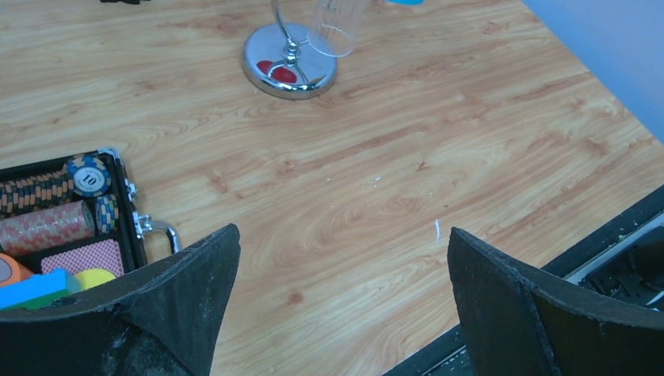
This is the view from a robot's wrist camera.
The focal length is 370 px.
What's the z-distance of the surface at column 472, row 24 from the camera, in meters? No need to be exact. I'd estimate 0.74 m.
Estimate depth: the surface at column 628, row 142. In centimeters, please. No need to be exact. Roughly 66 cm.
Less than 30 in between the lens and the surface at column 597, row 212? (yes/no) yes
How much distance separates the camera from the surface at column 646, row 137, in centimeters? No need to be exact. It's about 67 cm away.
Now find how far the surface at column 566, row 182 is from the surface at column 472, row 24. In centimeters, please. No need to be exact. That's roughly 38 cm.
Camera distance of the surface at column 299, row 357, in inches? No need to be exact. I'd say 15 in.
